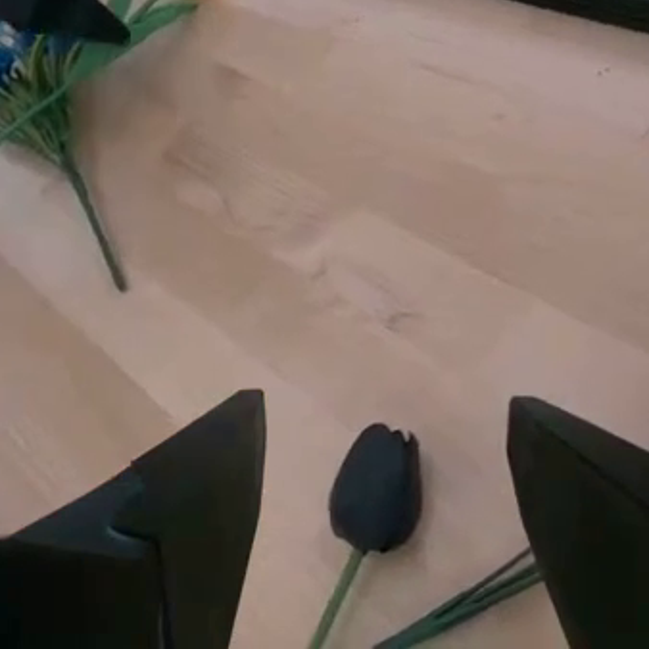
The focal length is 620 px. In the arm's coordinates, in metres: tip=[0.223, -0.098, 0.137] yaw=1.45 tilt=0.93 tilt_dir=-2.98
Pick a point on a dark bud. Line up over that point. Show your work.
Dark bud: at (375, 494)
Going straight down, the gripper lands at: (499, 543)
Gap right in the picture ≈ -0.038 m
Gap up in the picture ≈ 0.015 m
Picture right, in the arm's axes = (cos(yaw), sin(yaw)) = (cos(1.45), sin(1.45)) = (0.121, 0.993)
Picture up, in the arm's axes = (-sin(yaw), cos(yaw)) = (-0.993, 0.121)
Move = gap right × picture right + gap up × picture up = -0.038 × (0.121, 0.993) + 0.015 × (-0.993, 0.121) = (-0.019, -0.036) m
New position = tip + move = (0.223, -0.098) + (-0.019, -0.036) = (0.204, -0.134) m
Length of the move = √((-0.019)² + (-0.036)²) = 0.041 m
Lined up before moving (within 0.02 m)? 0.041 ≥ 0.02, so no
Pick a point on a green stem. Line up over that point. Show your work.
Green stem: at (358, 553)
Going straight down, the gripper lands at: (499, 543)
Gap right in the picture ≈ -0.051 m
Gap up in the picture ≈ -0.003 m
Picture right, in the arm's axes = (cos(yaw), sin(yaw)) = (cos(1.45), sin(1.45)) = (0.121, 0.993)
Picture up, in the arm's axes = (-sin(yaw), cos(yaw)) = (-0.993, 0.121)
Move = gap right × picture right + gap up × picture up = -0.051 × (0.121, 0.993) + (-0.003) × (-0.993, 0.121) = (-0.003, -0.051) m
New position = tip + move = (0.223, -0.098) + (-0.003, -0.051) = (0.220, -0.149) m
Length of the move = √((-0.003)² + (-0.051)²) = 0.051 m
Lined up before moving (within 0.02 m)? 0.051 ≥ 0.02, so no
